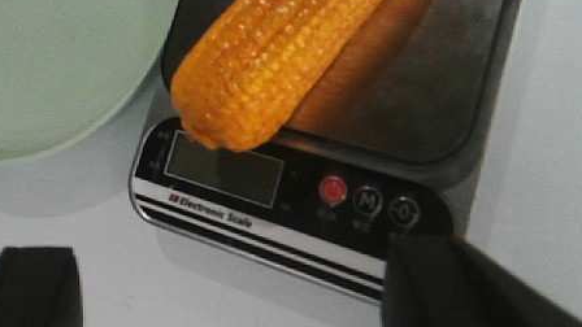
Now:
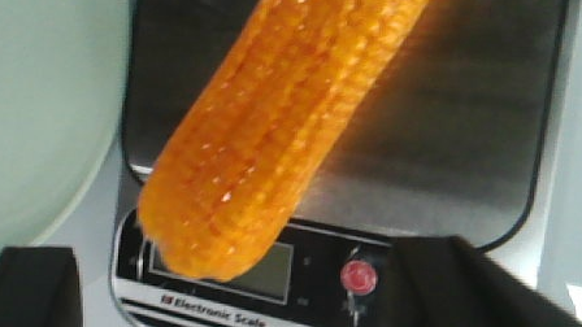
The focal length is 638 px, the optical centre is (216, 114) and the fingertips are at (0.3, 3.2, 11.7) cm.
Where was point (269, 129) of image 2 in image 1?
[282, 25]
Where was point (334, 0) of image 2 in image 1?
out of view
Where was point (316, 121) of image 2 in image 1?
[317, 23]
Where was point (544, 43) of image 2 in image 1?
[493, 10]
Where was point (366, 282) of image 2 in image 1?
[339, 193]
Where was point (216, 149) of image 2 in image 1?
[240, 37]
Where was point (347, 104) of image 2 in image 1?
[341, 18]
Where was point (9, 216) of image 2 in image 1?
[52, 127]
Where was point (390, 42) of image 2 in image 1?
out of view
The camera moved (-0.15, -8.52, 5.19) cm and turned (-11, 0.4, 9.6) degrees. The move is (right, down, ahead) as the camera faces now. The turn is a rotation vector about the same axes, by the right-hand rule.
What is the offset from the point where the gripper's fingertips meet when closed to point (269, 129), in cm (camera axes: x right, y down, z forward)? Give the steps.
Same point in image 1: (282, 25)
Lens distortion: small
With the camera's turn undone = (282, 25) rotated by (11, -0.4, -9.6) degrees = (253, -114)
Parallax in y = -114 - 129 = -243 px
Pixels from centre = -114 - 114 = -228 px
Depth = (focal length * move down - pixels from centre * move ahead) / parallax = (638 * (-8.52) - (-228) * 5.19) / (-243) = (-5435.76 - (-1183.32)) / (-243) = -4252.44 / (-243) = 17.5 cm
Right of the camera = (x - centre x) * depth / focal length = (269 - 216) * 17.5 / 638 = 1.5 cm
Down from the camera = (y - centre y) * depth / focal length = (129 - 114) * 17.5 / 638 = 0.4 cm
From the fingertips = (right, down, depth) - fingertips = (1.5, 0.4, 17.5) - (0.3, 3.2, 11.7) = (1.2, -2.8, 5.8) cm
Between the fingers? no
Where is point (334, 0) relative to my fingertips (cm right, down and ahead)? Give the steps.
Same point in image 1: out of view, so can't triangulate
Depth ~ 17.0 cm
Right of the camera = (x - centre x) * depth / focal length = (334 - 216) * 17.0 / 638 = 3.1 cm
Down from the camera = (y - centre y) * depth / focal length = (0 - 114) * 17.0 / 638 = -3.0 cm
From the fingertips = (right, down, depth) - fingertips = (3.1, -3.0, 17.0) - (0.3, 3.2, 11.7) = (2.8, -6.2, 5.3) cm
Between the fingers? no
